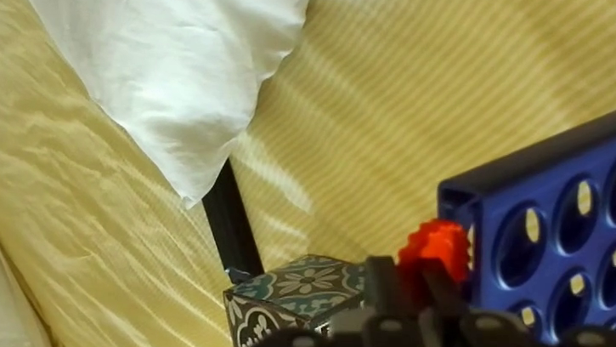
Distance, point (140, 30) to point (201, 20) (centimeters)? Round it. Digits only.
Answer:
4
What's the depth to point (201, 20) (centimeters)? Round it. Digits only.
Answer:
45
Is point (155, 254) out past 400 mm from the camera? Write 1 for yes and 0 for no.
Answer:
1
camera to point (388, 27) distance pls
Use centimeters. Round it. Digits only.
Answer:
46
